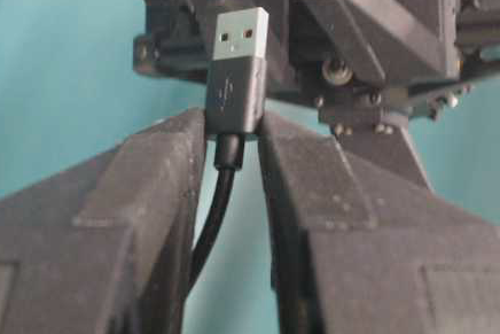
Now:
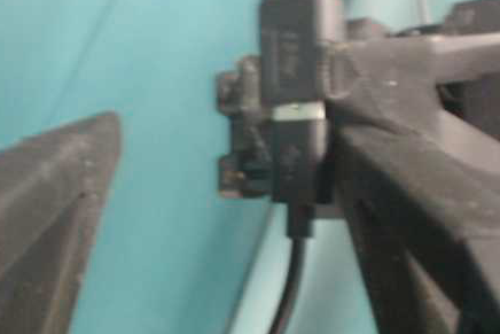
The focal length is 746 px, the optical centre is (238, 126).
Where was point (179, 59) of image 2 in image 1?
[96, 8]
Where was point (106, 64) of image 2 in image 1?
[25, 10]
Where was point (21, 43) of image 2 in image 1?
out of view
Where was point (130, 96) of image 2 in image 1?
[48, 43]
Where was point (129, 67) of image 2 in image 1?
[47, 14]
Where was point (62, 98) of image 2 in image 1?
out of view
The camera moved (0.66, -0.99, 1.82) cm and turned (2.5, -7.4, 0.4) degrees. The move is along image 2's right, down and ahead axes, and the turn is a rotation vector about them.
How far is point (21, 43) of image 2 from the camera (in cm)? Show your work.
Match in image 1: out of view, so can't triangulate
Estimated depth: about 28.9 cm
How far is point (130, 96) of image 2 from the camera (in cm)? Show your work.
Match in image 1: (48, 43)
Lens distortion: small
With the camera's turn undone = (48, 43) rotated by (-2.5, 7.4, -0.4) degrees = (148, 78)
Shift in x = 148 - 130 = 18 px
Pixels from centre = 148 - 238 = -90 px
Depth = (focal length * move right - pixels from centre * move ahead) / shift = (746 * 0.66 - (-90) * 1.82) / 18 = (492.36 - (-163.8)) / 18 = 656.16 / 18 = 36.5 cm
